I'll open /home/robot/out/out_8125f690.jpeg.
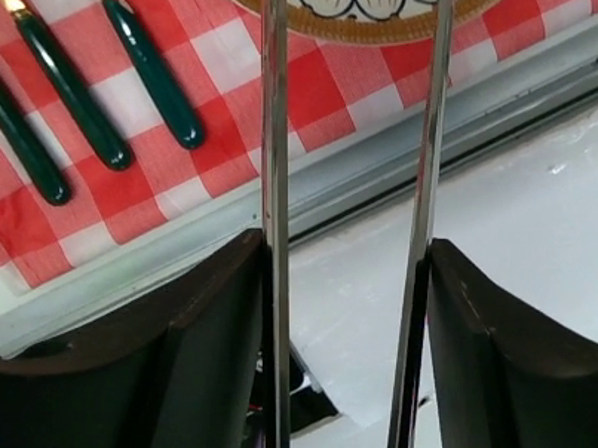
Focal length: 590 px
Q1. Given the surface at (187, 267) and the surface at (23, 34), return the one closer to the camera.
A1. The surface at (23, 34).

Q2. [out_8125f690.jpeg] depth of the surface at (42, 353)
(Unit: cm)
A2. 7.8 cm, roughly.

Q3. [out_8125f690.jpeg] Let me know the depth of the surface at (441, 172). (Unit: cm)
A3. It's roughly 33.1 cm from the lens.

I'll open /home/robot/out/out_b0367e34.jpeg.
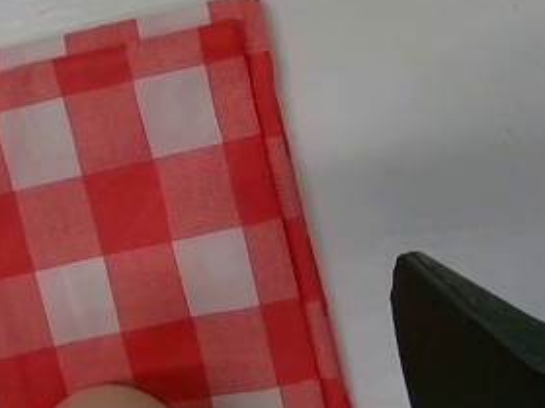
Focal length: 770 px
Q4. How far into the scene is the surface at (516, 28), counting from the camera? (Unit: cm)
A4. The surface at (516, 28) sits about 30.2 cm away.

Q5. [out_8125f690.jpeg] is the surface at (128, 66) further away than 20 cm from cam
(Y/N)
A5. Y

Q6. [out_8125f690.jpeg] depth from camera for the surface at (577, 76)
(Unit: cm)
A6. The depth is 31.5 cm.

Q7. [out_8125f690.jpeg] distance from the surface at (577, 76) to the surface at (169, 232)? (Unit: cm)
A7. I'd say 24.7 cm.

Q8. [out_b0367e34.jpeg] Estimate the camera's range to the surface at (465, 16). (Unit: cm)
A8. Estimated at 30.1 cm.

